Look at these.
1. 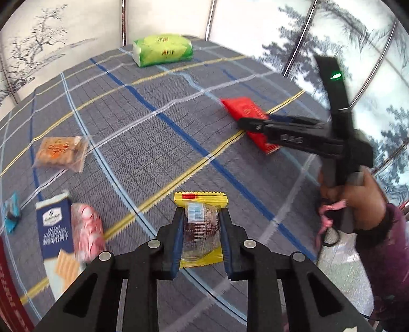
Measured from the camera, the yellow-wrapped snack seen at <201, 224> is 11.0 centimeters away.
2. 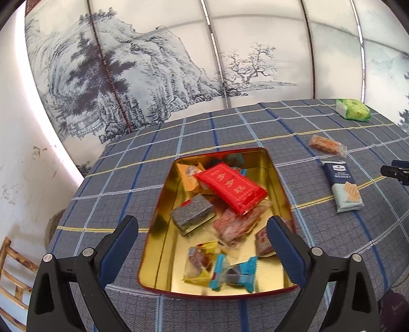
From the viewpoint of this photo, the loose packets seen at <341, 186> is 20.9 centimeters away.
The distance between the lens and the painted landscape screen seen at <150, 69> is 61.5 centimeters.
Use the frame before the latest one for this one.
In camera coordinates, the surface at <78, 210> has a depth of 10.7 centimeters.
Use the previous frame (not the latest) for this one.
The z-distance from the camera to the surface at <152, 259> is 6.6 centimeters.
